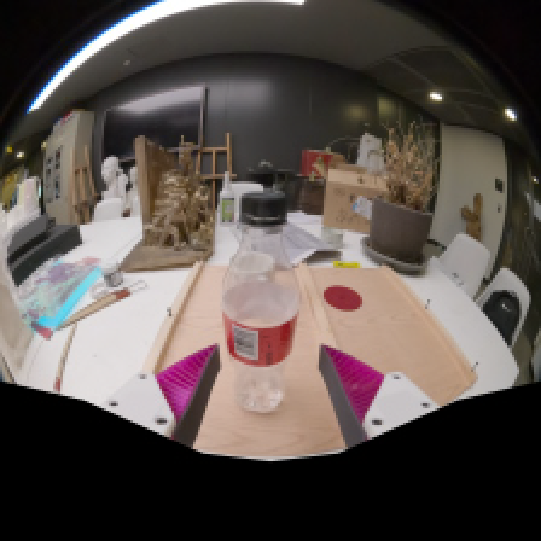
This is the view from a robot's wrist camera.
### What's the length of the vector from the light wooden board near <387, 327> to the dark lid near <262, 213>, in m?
The light wooden board near <387, 327> and the dark lid near <262, 213> sit about 0.369 metres from each other.

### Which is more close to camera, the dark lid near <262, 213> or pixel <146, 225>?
Of the dark lid near <262, 213> and pixel <146, 225>, the shallower in depth is the dark lid near <262, 213>.

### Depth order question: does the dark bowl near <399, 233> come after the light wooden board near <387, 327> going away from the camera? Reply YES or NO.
YES

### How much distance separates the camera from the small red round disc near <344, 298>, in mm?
The distance between the lens and the small red round disc near <344, 298> is 447 millimetres.

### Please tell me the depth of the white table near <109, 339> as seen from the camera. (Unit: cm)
The camera sees the white table near <109, 339> at a depth of 28.7 centimetres.

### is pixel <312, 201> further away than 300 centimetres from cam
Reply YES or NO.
NO

